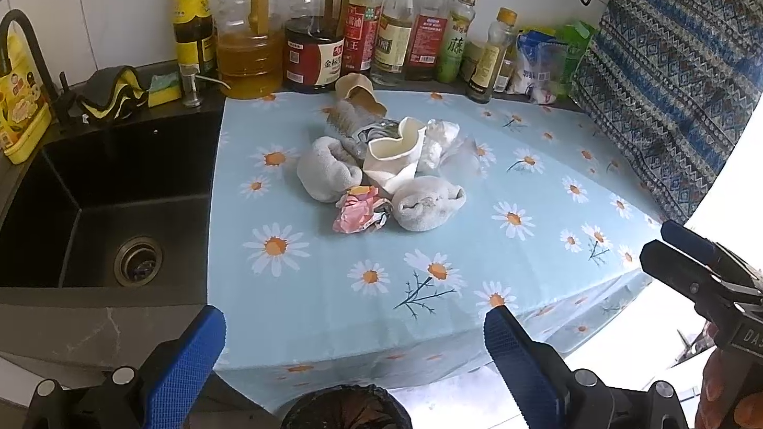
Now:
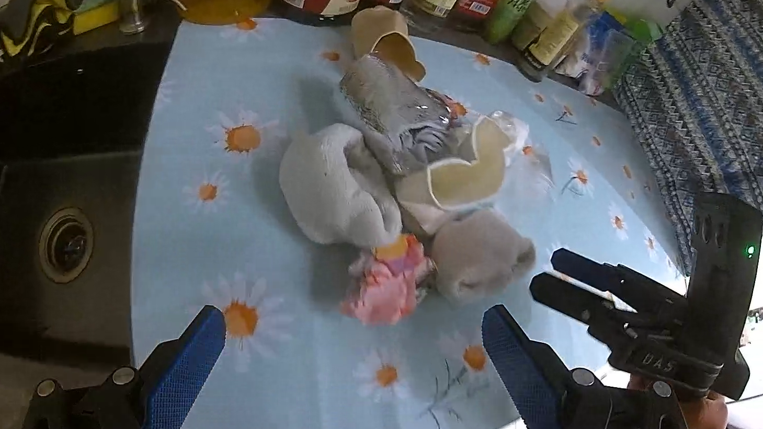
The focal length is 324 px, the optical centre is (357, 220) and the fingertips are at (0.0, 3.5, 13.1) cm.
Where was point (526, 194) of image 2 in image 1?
[466, 168]
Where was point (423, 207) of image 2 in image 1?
[378, 173]
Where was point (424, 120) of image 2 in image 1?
[370, 124]
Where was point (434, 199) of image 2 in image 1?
[376, 159]
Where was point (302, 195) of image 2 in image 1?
[309, 176]
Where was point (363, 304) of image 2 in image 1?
[344, 219]
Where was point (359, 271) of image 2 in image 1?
[341, 204]
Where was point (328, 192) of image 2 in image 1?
[320, 167]
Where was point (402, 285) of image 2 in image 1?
[366, 206]
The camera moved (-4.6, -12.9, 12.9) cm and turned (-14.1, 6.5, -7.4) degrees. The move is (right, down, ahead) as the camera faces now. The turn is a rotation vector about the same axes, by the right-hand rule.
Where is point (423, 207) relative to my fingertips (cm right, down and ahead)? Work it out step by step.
In image 1: (378, 173)
Lens distortion: small
Without the rotation = (378, 173) rotated by (14.1, -6.5, 7.4) degrees = (353, 88)
Shift in y = 88 - 207 = -119 px
Pixels from centre = 88 - 220 = -132 px
Depth = (focal length × move down - pixels from centre × move ahead) / shift = (324 × (-12.9) - (-132) × 12.9) / (-119) = (-4179.6 - (-1702.8)) / (-119) = -2476.8 / (-119) = 20.8 cm
Right of the camera = (x - centre x) × depth / focal length = (423 - 357) × 20.8 / 324 = 4.2 cm
Down from the camera = (y - centre y) × depth / focal length = (207 - 220) × 20.8 / 324 = -0.8 cm
Offset = (right, down, depth) - fingertips = (4.2, -0.8, 20.8) - (0.0, 3.5, 13.1) = (4.2, -4.3, 7.7) cm
Between the fingers? no
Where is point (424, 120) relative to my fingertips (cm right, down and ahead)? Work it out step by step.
In image 1: (370, 124)
Lens distortion: small
Without the rotation = (370, 124) rotated by (14.1, -6.5, 7.4) degrees = (352, 29)
Shift in y = 29 - 120 = -91 px
Pixels from centre = 29 - 220 = -191 px
Depth = (focal length × move down - pixels from centre × move ahead) / shift = (324 × (-12.9) - (-191) × 12.9) / (-91) = (-4179.6 - (-2463.9)) / (-91) = -1715.7 / (-91) = 18.9 cm
Right of the camera ≈ 4.1 cm
Down from the camera ≈ -6.1 cm
Offset = (right, down, depth) - fingertips = (4.1, -6.1, 18.9) - (0.0, 3.5, 13.1) = (4.1, -9.6, 5.8) cm
Between the fingers? no
